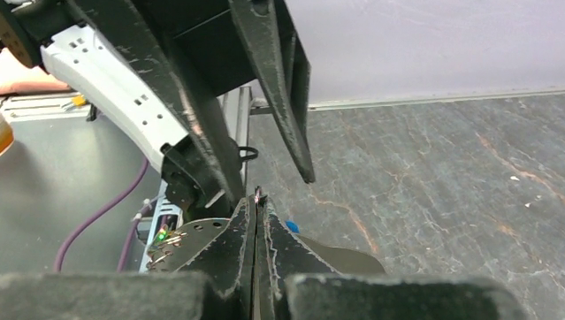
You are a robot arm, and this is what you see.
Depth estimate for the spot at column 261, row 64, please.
6.4 in
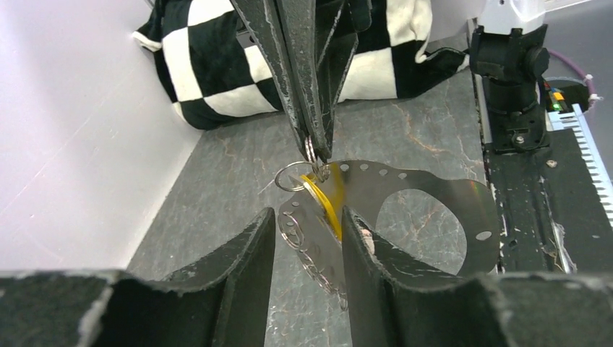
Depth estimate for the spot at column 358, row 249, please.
3.8 in
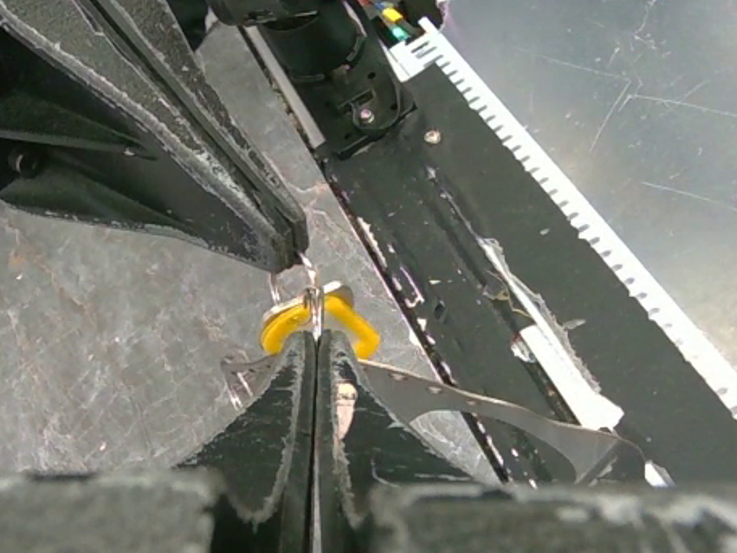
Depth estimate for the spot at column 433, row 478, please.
3.1 in
